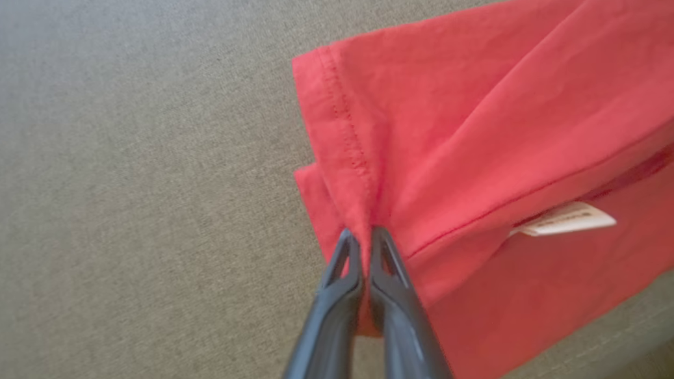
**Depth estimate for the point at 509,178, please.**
10.2 cm

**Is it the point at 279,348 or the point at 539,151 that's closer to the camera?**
the point at 539,151

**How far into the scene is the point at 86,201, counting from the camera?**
16.0 cm

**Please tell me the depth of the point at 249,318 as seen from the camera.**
13.6 cm

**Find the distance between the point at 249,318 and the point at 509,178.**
11.6 cm

